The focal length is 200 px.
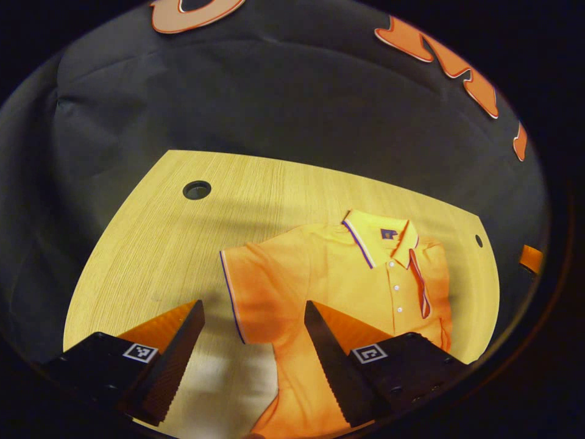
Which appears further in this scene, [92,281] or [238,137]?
[238,137]

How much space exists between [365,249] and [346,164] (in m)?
0.261

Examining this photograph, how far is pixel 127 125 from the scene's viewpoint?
31.3 cm

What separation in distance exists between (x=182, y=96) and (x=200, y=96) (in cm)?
4.3

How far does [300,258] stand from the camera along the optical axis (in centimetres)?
30.8

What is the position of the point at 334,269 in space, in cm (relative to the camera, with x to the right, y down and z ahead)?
(7.1, 9.1, 30.4)

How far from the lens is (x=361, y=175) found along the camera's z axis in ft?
1.667

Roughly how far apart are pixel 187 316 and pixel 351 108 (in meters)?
0.466

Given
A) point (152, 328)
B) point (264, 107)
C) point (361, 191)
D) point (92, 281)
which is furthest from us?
point (361, 191)

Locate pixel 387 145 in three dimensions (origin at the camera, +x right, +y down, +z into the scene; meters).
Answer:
(0.245, -0.203, 0.410)

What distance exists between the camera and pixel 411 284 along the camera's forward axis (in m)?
0.313

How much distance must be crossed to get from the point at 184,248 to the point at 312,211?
0.819 ft

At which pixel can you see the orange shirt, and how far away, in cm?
(352,280), 29.6 cm

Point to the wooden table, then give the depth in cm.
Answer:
(157, 244), 26.3 cm

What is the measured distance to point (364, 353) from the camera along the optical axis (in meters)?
0.068

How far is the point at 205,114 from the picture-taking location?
34.5cm

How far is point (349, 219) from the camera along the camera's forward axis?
0.380 metres

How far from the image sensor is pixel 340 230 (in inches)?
14.22

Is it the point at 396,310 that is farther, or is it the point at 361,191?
the point at 361,191

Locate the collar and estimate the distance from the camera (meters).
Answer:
(379,235), 0.375 meters
